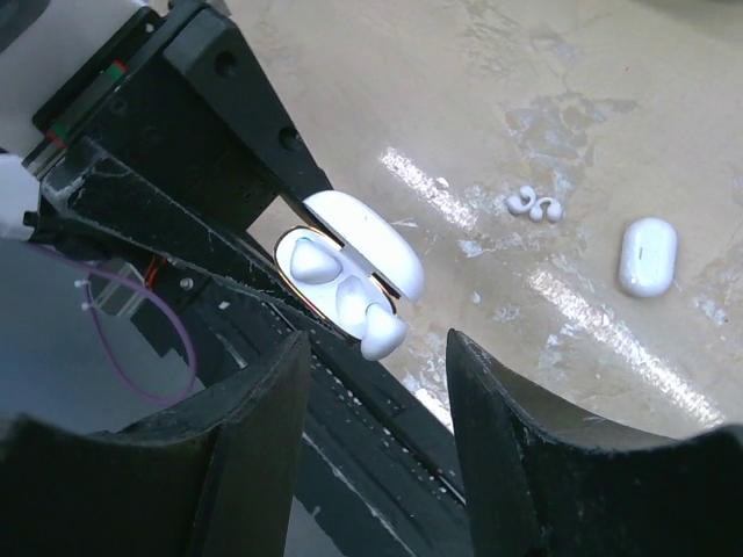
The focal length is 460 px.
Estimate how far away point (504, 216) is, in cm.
43.1
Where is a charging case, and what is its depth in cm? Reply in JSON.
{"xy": [350, 272], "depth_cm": 16.6}
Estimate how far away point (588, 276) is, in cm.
40.2
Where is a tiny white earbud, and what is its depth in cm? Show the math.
Location: (314, 266)
Edges: (291, 254), (337, 275)
Size in the image = √((337 − 291)² + (275 − 254)²) = 51 px
Real size ≈ 1.8 cm
Depth = focal length × real size ÷ size in the image = 460 × 1.8 ÷ 51 = 16.2 cm
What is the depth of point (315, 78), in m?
0.511
